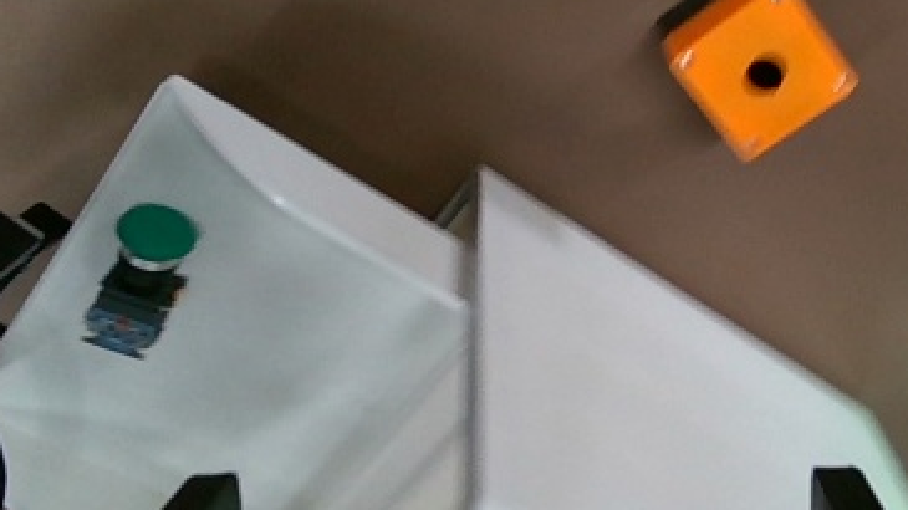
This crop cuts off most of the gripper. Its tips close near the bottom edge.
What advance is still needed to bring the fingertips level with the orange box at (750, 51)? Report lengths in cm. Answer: Roughly 35.2 cm.
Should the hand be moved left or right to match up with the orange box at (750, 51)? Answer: Right.
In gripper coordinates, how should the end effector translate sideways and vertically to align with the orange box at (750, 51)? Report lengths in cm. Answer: 9.7 cm right; 6.4 cm up.
